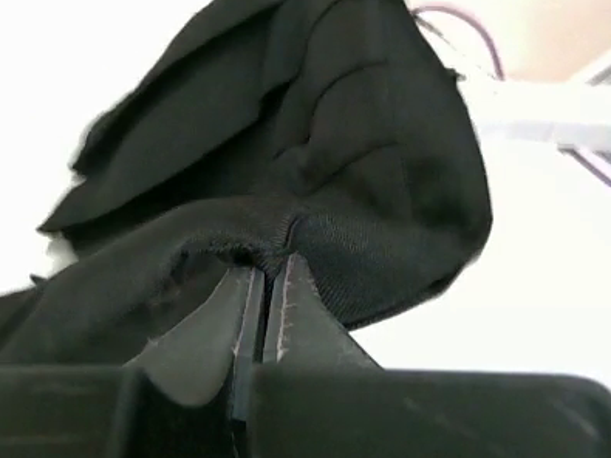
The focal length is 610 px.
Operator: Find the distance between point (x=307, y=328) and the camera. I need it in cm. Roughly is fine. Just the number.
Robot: 10
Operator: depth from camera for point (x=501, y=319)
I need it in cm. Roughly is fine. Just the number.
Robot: 72
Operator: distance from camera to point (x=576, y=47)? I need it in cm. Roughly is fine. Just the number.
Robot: 89
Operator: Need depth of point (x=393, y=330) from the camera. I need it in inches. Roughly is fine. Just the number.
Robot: 25
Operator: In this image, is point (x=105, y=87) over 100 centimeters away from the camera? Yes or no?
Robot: No.
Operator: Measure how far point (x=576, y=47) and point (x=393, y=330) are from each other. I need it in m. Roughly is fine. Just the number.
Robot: 0.55
